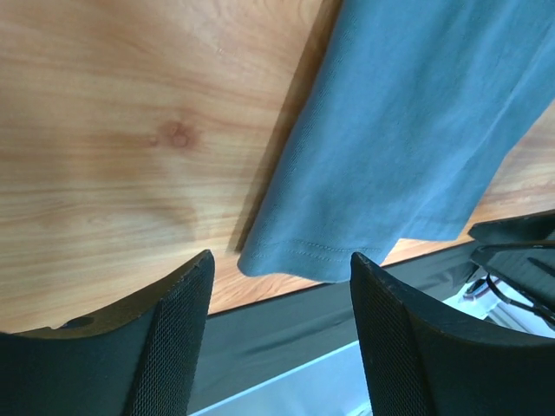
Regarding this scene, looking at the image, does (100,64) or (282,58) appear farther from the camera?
(282,58)

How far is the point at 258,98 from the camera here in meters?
0.126

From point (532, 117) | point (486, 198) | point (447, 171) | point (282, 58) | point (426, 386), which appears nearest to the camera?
point (426, 386)

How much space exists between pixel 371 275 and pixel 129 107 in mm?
92

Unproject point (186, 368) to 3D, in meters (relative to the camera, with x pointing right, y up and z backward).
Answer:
(-0.030, -0.049, -0.103)

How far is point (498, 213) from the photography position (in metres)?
0.370

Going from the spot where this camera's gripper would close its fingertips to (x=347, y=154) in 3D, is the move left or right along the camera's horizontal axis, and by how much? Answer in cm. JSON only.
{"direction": "right", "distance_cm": 3.1}

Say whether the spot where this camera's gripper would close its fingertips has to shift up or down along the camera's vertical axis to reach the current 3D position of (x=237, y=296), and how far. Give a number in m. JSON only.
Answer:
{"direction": "down", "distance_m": 0.032}

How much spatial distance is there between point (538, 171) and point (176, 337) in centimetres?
40.3

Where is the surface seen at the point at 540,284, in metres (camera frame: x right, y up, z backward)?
(0.181, -0.052, -0.235)

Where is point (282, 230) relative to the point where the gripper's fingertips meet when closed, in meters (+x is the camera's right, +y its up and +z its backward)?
(0.001, 0.011, -0.014)

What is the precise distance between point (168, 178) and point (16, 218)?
4.9 centimetres

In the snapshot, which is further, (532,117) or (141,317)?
(532,117)

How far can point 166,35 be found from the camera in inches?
3.81

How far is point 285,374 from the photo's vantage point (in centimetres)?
32.2

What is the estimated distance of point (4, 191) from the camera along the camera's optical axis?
0.101 meters

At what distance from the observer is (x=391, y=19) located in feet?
0.419

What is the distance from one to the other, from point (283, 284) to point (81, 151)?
5.90 inches

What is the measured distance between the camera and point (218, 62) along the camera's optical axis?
110mm

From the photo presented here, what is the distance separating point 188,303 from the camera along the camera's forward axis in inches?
4.13

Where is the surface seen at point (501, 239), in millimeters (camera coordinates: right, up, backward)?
(190, -25, -291)

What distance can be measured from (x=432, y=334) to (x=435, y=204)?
0.678 feet

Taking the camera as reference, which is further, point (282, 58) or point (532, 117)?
point (532, 117)

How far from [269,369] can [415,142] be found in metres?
0.226

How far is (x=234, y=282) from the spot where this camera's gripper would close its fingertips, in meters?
0.056

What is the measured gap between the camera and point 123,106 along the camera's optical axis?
0.103m

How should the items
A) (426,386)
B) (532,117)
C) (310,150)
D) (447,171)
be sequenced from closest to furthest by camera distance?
(426,386), (310,150), (447,171), (532,117)
